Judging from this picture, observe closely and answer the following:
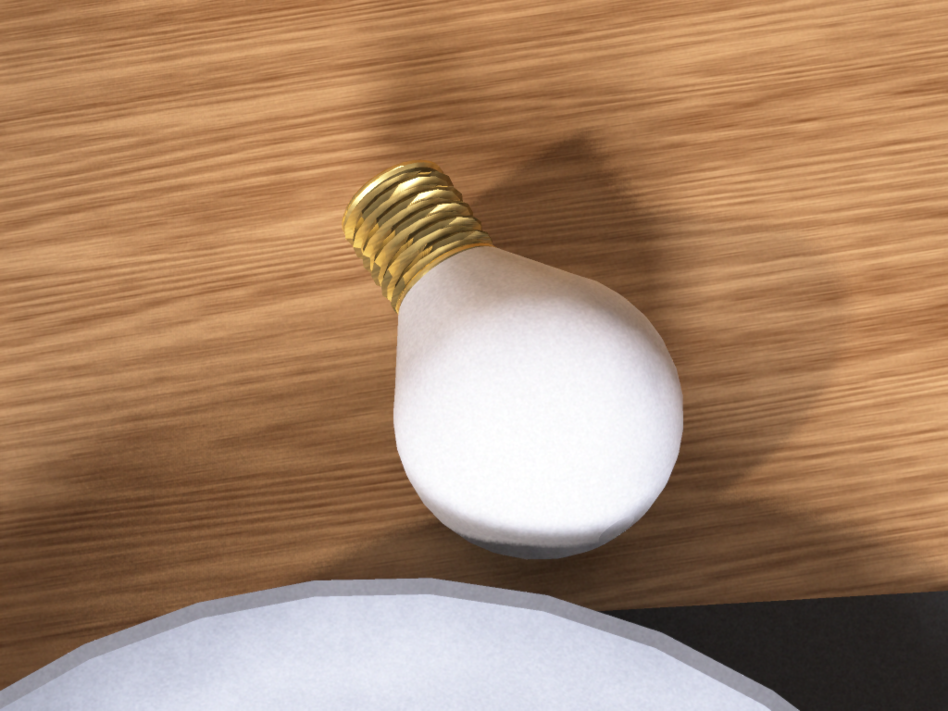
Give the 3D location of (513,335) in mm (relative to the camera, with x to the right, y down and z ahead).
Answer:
(7, -4, 289)

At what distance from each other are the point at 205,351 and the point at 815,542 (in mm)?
140

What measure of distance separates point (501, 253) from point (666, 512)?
2.62 inches

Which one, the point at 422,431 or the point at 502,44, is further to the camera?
the point at 502,44

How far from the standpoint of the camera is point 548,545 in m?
0.297

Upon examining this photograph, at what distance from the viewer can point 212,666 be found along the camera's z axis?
0.284 metres

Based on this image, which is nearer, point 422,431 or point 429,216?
point 422,431

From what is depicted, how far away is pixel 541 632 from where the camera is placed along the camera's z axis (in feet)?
0.911

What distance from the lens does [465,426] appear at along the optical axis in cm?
28.7

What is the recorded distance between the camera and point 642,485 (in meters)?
0.295

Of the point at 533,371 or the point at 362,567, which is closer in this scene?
the point at 533,371

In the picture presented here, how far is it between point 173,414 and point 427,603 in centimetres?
9.6

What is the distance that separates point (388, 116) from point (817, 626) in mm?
158

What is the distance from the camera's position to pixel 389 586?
0.278 metres

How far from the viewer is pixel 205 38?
39.4 cm

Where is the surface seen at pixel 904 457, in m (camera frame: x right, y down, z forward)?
(0.092, 0.022, 0.335)

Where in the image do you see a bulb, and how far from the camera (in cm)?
(513, 378), 28.5 cm

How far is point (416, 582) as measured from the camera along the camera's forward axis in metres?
0.278
